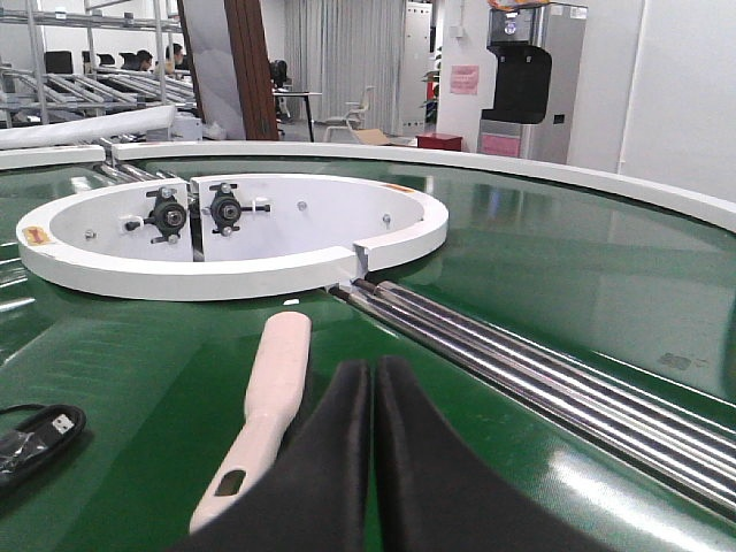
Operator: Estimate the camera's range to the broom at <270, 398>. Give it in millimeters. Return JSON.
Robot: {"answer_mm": 354}
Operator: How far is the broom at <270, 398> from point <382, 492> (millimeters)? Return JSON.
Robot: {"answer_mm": 259}
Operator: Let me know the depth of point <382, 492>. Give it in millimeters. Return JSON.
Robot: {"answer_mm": 106}
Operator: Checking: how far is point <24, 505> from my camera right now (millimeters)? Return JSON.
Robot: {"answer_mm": 346}
